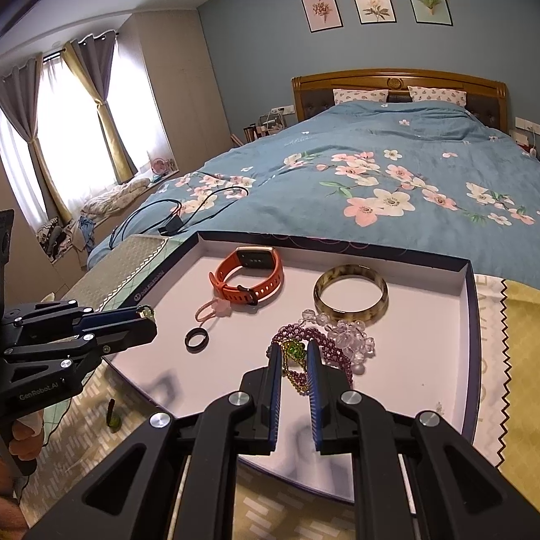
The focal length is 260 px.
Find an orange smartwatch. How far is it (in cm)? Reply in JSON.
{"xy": [257, 257], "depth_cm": 24.9}
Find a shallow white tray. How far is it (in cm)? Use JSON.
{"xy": [428, 334], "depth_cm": 16.8}
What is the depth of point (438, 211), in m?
0.42
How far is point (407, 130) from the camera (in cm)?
102.3
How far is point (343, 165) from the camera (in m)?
0.58
